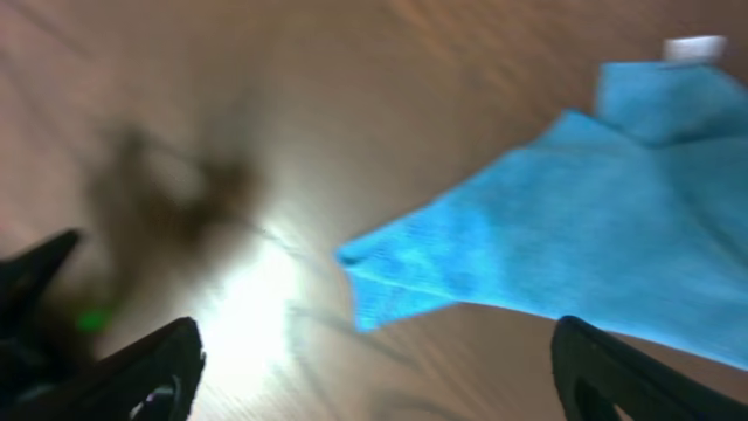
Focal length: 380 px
To get closer to the white tag seen at (692, 50), which way should the gripper slide sideways in the camera's view, left or right?
a) left b) right
Answer:
b
Say someone nudges the blue cloth seen at (590, 232) straight away from the middle of the picture. Would it slide left or right?
a) right b) left
Answer:
a
